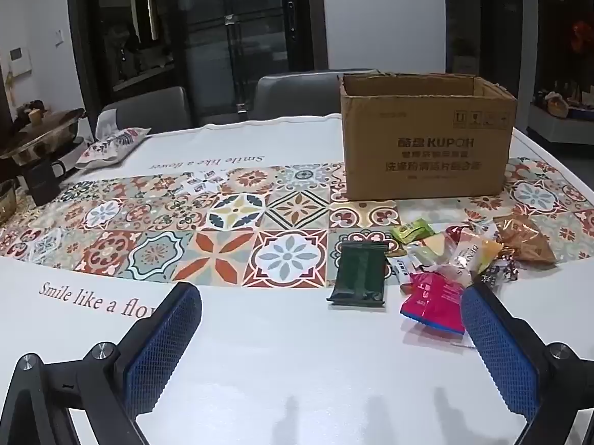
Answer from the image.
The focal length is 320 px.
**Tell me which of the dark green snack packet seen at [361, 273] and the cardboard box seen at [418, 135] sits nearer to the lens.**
dark green snack packet

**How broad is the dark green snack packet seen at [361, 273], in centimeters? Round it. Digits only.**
5

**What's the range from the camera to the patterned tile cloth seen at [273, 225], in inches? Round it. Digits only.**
16

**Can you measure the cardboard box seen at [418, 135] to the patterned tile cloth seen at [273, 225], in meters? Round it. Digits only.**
0.22

